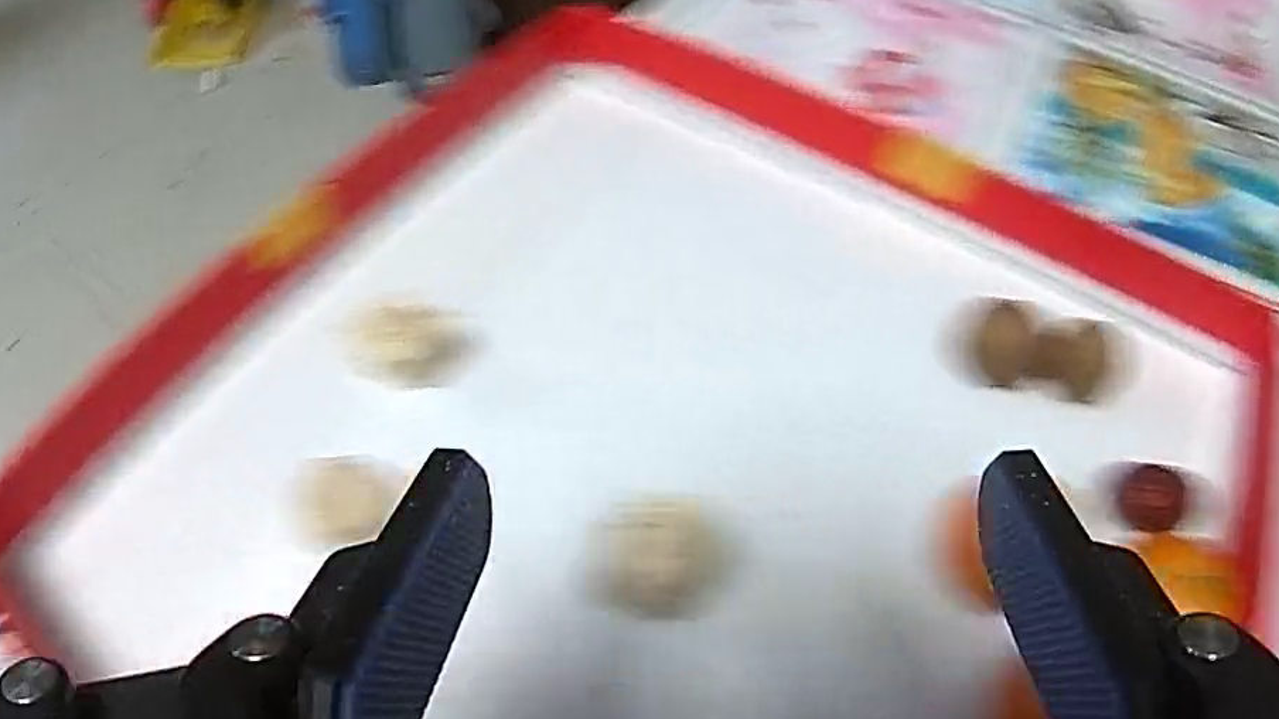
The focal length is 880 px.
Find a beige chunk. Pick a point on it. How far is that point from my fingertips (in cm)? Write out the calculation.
Where the fingertips would meet: pixel (733, 462), depth ≈ 13.1 cm
Beige chunk: pixel (409, 346), depth ≈ 19.6 cm
Ahead = object depth - fingertip depth = 19.6 - 13.1 = 6.5 cm
Right of the fingertips ≈ -7.7 cm
Down from the fingertips ≈ -0.8 cm
Distance = √(ahead² + right² + down²) = √(6.5² + (-7.7)² + (-0.8)²) = 10.1 cm
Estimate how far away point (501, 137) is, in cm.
27.0
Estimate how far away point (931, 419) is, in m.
0.21
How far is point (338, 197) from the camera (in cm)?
21.7
